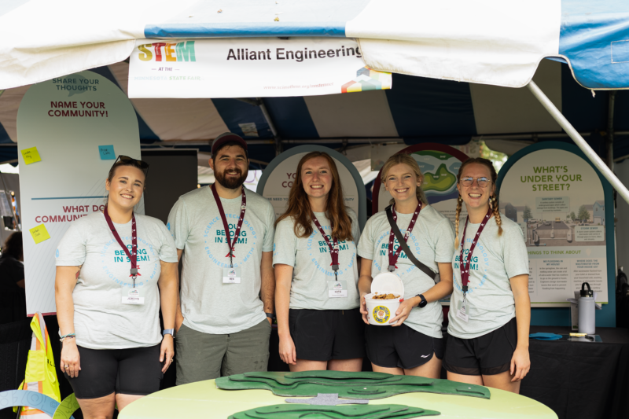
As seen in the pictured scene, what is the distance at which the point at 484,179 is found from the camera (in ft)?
8.00

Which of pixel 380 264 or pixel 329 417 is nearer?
pixel 329 417

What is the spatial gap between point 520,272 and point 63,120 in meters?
2.59

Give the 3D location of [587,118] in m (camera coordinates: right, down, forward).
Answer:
(2.23, -0.75, 4.13)

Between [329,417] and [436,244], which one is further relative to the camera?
[436,244]

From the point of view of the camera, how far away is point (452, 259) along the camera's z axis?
2.52 m

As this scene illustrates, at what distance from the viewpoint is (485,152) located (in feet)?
15.2

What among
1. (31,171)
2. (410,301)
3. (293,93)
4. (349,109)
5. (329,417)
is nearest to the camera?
(329,417)

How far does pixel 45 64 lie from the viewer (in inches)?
82.3

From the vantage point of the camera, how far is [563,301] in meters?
3.48

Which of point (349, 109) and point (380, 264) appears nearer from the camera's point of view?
point (380, 264)

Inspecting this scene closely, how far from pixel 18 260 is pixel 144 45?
275cm

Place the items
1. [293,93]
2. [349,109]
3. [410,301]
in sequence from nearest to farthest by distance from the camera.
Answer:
[293,93], [410,301], [349,109]

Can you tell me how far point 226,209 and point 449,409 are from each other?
1.49m

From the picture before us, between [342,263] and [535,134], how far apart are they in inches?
104

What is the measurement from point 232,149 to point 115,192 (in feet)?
2.11

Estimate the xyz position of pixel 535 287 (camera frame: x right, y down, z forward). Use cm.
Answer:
(154, 54, 352)

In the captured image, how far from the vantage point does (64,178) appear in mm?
2896

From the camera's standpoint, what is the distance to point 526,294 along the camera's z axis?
230cm

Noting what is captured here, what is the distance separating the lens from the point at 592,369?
2.99 meters

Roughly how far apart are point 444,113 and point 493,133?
50cm

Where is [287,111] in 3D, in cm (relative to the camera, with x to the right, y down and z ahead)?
(-25, -91, 466)

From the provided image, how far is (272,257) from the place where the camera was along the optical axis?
279 centimetres
